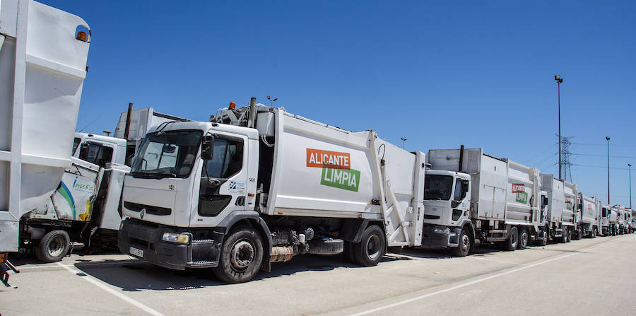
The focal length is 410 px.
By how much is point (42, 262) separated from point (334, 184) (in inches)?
228

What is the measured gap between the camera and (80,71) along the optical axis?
4527 mm

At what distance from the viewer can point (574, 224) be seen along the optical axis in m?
25.0

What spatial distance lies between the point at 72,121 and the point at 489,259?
12.4 meters

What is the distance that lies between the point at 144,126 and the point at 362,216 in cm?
611

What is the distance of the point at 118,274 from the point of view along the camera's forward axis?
274 inches

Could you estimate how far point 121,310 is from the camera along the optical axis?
5012 mm

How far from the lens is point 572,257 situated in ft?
48.9

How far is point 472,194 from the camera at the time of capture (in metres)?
14.1

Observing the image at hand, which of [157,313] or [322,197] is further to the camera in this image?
[322,197]

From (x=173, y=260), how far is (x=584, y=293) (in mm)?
7684

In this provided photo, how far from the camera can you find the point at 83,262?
777cm

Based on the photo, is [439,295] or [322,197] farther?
[322,197]

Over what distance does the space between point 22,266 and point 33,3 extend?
4992 millimetres

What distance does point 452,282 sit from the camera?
8445 mm

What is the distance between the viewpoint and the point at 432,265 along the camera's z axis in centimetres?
1090

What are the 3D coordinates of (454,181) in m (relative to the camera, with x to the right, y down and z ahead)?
(4.31, 0.74, 12.84)

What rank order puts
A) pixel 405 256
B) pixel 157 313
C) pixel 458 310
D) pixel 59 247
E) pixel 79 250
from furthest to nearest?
pixel 405 256, pixel 79 250, pixel 59 247, pixel 458 310, pixel 157 313

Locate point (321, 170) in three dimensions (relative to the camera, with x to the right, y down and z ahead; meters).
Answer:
(0.08, 0.27, 8.53)

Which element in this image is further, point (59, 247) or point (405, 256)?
point (405, 256)

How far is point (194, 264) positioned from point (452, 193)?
29.7 ft

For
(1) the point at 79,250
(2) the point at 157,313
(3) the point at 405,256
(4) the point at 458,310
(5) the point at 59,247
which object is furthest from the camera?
(3) the point at 405,256

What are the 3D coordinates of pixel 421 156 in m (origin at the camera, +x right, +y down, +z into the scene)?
(3.01, -0.04, 11.78)
